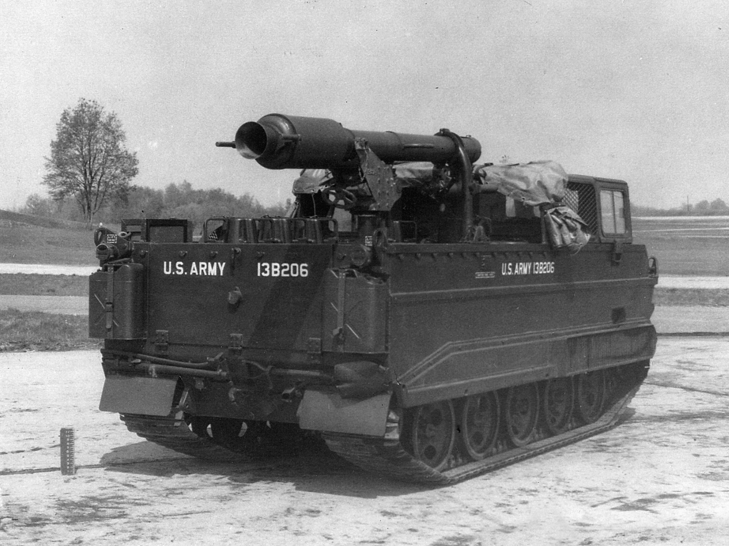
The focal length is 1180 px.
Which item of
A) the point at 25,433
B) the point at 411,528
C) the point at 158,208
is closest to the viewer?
the point at 411,528

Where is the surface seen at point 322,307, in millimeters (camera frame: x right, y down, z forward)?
(-315, 264, 8946)

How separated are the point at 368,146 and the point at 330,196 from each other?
6.03 ft

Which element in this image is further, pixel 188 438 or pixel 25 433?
pixel 25 433

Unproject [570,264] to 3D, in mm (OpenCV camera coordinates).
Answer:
(2013, -86, 11497)

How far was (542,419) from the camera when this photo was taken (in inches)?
455

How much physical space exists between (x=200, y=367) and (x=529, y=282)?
3137mm

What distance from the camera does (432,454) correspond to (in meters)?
9.77

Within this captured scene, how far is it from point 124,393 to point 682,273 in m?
33.7

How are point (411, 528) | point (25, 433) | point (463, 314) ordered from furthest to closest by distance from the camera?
point (25, 433) > point (463, 314) > point (411, 528)

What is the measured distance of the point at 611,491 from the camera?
9.28 metres

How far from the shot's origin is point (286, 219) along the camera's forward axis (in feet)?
31.4

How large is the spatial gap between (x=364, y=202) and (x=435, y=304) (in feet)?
3.39

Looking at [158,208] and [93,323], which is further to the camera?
[158,208]

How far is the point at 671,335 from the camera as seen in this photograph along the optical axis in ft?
71.0

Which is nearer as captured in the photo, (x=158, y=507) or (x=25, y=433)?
(x=158, y=507)

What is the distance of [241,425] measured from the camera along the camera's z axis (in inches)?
427

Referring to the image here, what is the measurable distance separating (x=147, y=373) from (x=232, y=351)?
2.81ft

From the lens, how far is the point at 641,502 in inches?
351

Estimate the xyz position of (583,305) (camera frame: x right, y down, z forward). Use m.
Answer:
(2.20, 0.32, 11.81)

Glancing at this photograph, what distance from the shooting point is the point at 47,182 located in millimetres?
66279

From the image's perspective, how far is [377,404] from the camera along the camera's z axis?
28.3 ft

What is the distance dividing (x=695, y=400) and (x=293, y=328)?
7.07 metres
